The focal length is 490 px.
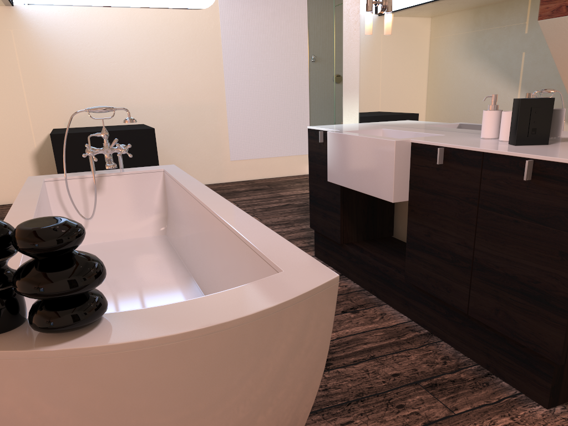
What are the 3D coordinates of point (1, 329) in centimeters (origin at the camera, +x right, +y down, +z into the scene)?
(-51, 18, 90)

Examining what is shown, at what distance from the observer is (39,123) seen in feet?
16.7

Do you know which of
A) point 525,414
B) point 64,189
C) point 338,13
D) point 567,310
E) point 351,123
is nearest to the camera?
point 567,310

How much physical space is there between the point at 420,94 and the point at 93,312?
84.1 inches

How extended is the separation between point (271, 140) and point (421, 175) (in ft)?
13.8

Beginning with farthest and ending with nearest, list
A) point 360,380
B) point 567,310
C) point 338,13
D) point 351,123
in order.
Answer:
1. point 338,13
2. point 351,123
3. point 360,380
4. point 567,310

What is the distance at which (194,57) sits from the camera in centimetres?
552

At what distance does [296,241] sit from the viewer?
3.59 m

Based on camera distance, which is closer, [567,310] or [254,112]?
[567,310]

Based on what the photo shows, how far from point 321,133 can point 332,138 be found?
0.89ft

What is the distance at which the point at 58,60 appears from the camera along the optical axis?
16.5 feet

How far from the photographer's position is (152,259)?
2406 mm

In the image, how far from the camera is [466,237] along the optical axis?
1.86 meters

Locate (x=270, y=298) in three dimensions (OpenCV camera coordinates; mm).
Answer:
(-27, 135, 1017)

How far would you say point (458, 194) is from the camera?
1858mm

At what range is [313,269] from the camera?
1.17m

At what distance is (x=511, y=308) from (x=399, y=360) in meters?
0.51

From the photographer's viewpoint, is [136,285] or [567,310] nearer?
[567,310]

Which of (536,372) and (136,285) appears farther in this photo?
(136,285)

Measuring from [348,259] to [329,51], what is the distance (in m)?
3.47

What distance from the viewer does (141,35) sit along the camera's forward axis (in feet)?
17.3

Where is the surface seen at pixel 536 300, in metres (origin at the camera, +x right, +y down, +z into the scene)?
(0.82, 0.22, 1.60)

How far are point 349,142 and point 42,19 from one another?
405cm
